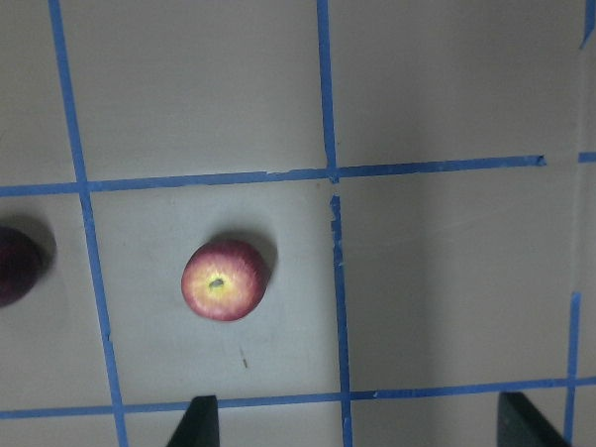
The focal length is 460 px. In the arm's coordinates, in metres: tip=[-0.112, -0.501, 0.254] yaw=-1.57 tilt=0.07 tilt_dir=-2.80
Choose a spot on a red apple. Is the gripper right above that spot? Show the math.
Red apple: pixel (225, 275)
Going straight down, the gripper lands at: (326, 242)
Error right in the picture ~ -0.090 m
Error up in the picture ~ -0.015 m
Picture right, in the arm's axes = (cos(yaw), sin(yaw)) = (cos(-1.57), sin(-1.57)) = (0.001, -1.000)
Picture up, in the arm's axes = (-sin(yaw), cos(yaw)) = (1.000, 0.001)
Move = error right * picture right + error up * picture up = -0.090 * (0.001, -1.000) + (-0.015) * (1.000, 0.001) = (-0.015, 0.090) m
New position = tip + move = (-0.112, -0.501) + (-0.015, 0.090) = (-0.127, -0.411) m
Length of the move = sqrt((-0.015)**2 + 0.090**2) = 0.091 m
Lined up (within 0.02 m)? 0.091 >= 0.02, so no
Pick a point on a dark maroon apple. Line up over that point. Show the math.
Dark maroon apple: pixel (21, 258)
Going straight down, the gripper lands at: (326, 242)
Error right in the picture ~ -0.279 m
Error up in the picture ~ 0.000 m
Picture right, in the arm's axes = (cos(yaw), sin(yaw)) = (cos(-1.57), sin(-1.57)) = (0.001, -1.000)
Picture up, in the arm's axes = (-sin(yaw), cos(yaw)) = (1.000, 0.001)
Move = error right * picture right + error up * picture up = -0.279 * (0.001, -1.000) + 0.000 * (1.000, 0.001) = (0.000, 0.279) m
New position = tip + move = (-0.112, -0.501) + (0.000, 0.279) = (-0.112, -0.222) m
Length of the move = sqrt(0.000**2 + 0.279**2) = 0.279 m
Already lined up (within 0.02 m)? 0.279 >= 0.02, so no
